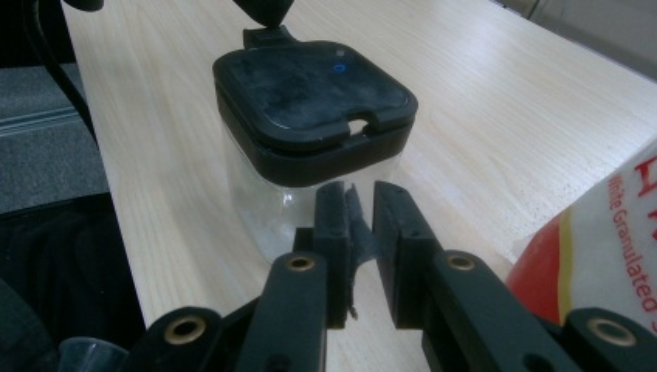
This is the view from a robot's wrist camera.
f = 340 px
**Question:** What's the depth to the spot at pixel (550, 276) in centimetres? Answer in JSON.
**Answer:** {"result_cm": 13.1}

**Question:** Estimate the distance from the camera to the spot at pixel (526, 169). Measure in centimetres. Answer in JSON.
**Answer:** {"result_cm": 26.6}

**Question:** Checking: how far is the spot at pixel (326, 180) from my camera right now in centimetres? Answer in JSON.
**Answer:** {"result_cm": 13.0}

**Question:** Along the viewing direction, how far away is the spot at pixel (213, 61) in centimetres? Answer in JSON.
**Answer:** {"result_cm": 31.2}

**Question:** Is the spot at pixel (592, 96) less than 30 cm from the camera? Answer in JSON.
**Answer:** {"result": false}

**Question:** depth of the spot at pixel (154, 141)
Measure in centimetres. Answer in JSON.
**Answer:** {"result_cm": 23.4}

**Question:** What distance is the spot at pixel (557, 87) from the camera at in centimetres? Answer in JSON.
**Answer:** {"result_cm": 37.0}

